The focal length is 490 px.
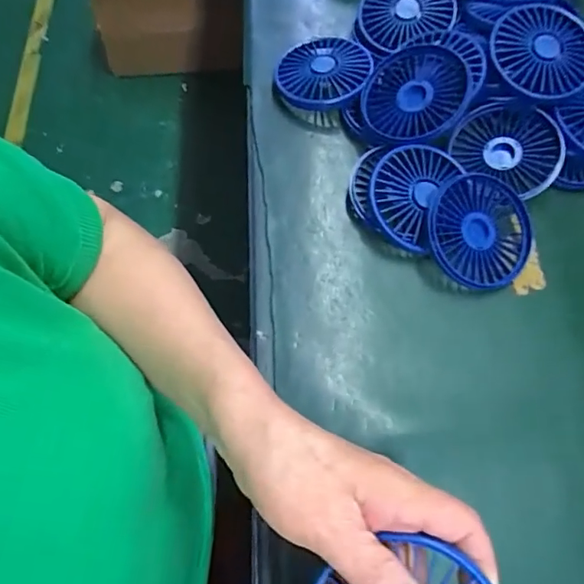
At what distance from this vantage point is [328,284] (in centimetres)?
37.6

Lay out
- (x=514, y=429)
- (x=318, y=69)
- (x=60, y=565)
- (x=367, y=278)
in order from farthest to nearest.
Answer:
(x=318, y=69) > (x=367, y=278) > (x=514, y=429) > (x=60, y=565)

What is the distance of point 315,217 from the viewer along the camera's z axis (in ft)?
1.308

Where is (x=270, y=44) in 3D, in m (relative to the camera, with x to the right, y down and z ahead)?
(-0.020, -0.234, 0.467)

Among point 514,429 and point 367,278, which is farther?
point 367,278

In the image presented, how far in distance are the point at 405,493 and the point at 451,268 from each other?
194 millimetres

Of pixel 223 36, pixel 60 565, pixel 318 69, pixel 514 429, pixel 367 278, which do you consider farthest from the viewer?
pixel 223 36

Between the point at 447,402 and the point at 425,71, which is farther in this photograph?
the point at 425,71

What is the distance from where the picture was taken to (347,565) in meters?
0.207

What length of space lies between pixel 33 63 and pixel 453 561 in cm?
152.9

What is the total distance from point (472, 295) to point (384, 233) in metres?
0.082

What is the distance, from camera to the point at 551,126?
1.329 ft

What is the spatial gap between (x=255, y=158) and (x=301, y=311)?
0.148 m

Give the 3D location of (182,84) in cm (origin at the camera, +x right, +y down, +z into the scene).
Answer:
(-29.6, -56.0, 132.9)

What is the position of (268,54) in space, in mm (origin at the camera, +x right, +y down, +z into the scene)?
(-22, -220, 458)

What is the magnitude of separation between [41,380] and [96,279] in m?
0.089

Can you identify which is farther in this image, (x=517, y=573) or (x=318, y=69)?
(x=318, y=69)

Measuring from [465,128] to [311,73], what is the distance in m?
0.142

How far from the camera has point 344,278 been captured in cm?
38.0

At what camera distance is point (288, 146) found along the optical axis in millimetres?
443

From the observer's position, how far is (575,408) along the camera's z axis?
1.150 feet

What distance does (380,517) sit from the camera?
0.216 m

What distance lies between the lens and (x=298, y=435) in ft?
0.744
